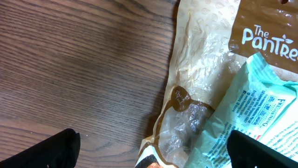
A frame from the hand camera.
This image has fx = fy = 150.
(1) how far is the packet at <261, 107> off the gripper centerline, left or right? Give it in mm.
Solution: right: 68
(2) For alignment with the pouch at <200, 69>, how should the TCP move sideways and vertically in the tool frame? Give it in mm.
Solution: right: 41, up: 30
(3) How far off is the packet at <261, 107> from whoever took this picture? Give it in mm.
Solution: 90
